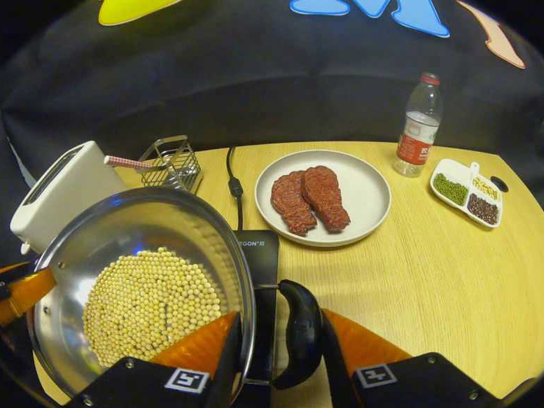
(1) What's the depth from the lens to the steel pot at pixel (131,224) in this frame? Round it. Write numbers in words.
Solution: twenty-one centimetres
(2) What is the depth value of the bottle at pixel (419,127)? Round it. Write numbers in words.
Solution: twenty-nine centimetres
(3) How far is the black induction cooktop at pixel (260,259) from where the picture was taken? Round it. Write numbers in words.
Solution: twenty-one centimetres
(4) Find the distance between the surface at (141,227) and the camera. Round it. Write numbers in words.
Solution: twenty-one centimetres
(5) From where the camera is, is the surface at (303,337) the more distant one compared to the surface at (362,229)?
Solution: no
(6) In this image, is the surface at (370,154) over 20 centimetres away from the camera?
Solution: yes
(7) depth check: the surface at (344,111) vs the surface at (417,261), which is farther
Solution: the surface at (344,111)
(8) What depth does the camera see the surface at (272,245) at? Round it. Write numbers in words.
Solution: twenty-three centimetres
